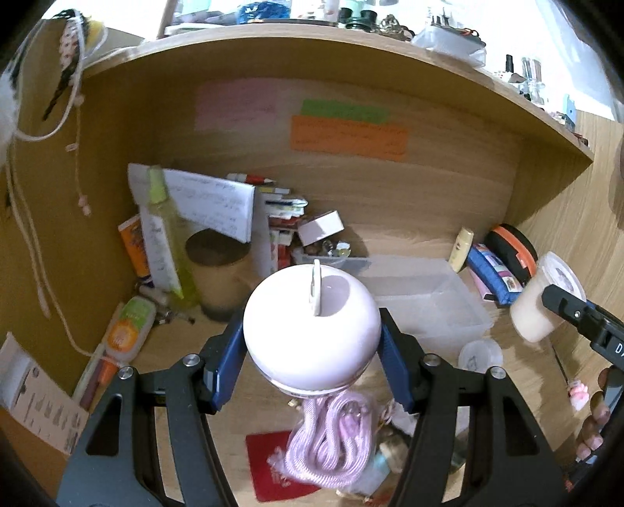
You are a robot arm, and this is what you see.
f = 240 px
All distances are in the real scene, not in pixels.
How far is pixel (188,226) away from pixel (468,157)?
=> 52.4 centimetres
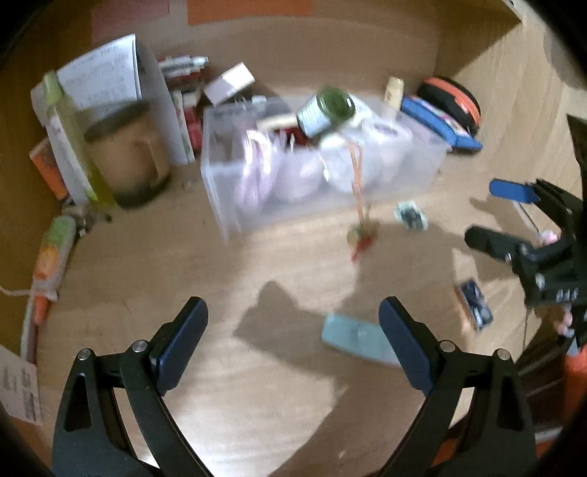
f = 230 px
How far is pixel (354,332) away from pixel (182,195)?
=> 23.2 centimetres
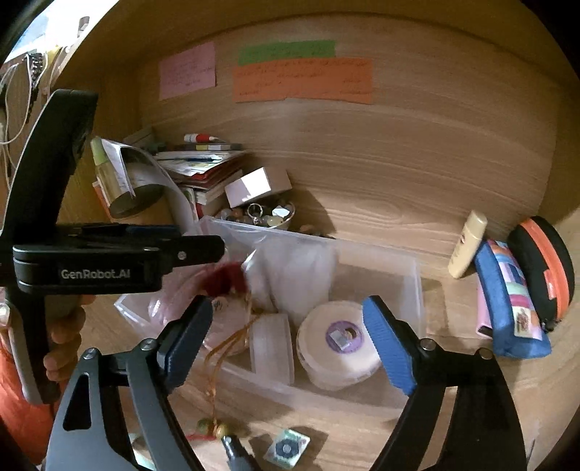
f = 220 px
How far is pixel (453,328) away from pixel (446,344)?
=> 2.8 centimetres
